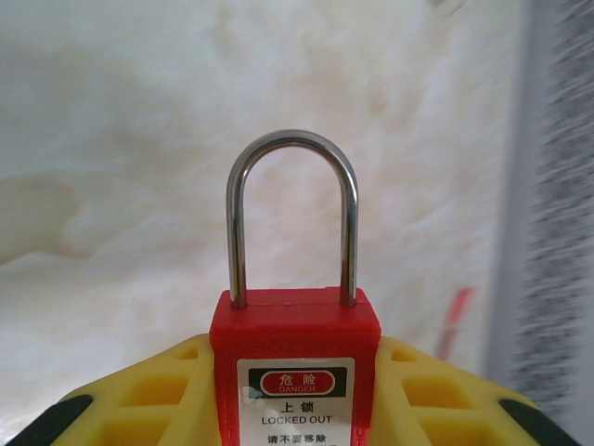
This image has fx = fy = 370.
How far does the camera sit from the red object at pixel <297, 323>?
3.2 inches.
